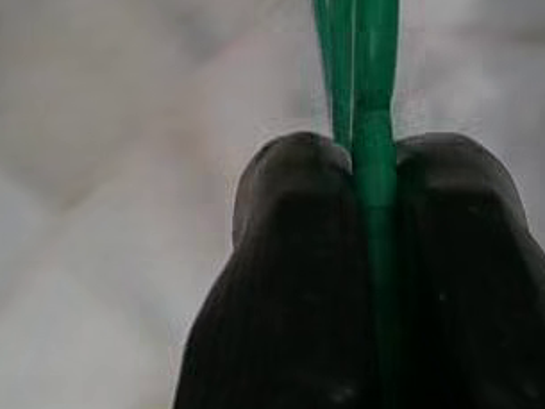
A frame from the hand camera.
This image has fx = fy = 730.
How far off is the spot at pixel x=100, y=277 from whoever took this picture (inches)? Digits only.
25.9
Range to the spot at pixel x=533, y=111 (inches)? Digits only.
26.0
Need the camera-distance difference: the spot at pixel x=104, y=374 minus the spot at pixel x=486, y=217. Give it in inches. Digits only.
23.1
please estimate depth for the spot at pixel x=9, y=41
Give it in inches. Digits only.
27.2
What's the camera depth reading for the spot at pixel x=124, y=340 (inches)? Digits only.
25.9
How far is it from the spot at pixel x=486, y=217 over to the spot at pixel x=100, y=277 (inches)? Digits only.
24.3
